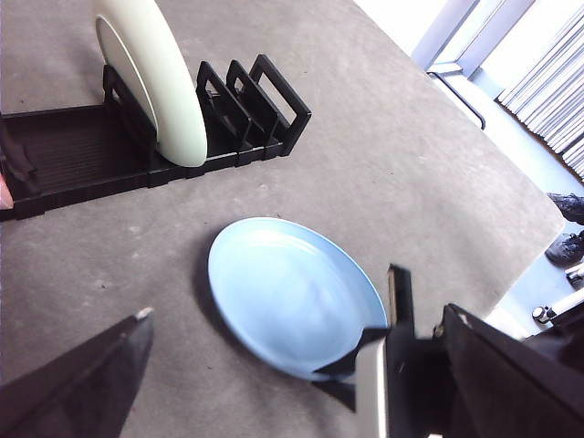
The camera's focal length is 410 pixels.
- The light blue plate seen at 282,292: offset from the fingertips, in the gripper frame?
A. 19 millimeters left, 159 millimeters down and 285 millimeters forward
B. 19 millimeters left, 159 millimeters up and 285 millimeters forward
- A. 19 millimeters left, 159 millimeters down and 285 millimeters forward
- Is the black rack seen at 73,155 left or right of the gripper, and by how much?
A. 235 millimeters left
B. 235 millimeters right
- A. 235 millimeters left
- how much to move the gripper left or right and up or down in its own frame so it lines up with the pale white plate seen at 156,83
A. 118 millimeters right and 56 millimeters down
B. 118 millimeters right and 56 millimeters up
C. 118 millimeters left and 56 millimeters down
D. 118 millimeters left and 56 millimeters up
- D. 118 millimeters left and 56 millimeters up
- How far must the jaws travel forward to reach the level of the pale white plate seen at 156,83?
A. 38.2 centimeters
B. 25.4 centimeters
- B. 25.4 centimeters
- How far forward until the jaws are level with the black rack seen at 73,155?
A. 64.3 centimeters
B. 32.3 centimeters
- B. 32.3 centimeters
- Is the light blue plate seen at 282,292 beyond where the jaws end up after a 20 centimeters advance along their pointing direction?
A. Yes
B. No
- A. Yes
